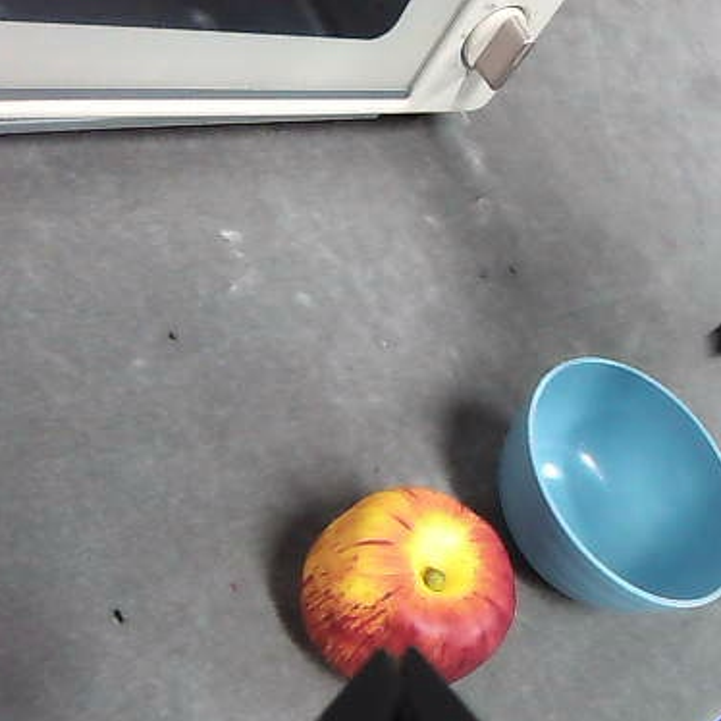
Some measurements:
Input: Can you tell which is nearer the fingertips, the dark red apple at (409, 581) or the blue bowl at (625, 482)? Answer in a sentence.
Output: The dark red apple is the closer one.
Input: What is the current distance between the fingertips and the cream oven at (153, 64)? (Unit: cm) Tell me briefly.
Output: Estimated at 32.6 cm.
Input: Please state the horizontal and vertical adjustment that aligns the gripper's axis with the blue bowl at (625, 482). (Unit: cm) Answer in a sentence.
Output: To line the gripper up with the blue bowl at (625, 482) in its own frame, it should move 11.5 cm to the right and 9.6 cm down.
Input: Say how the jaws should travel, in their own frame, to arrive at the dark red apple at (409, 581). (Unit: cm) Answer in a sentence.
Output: The gripper should go 0.3 cm to the right, 7.3 cm down and 16.4 cm forward.
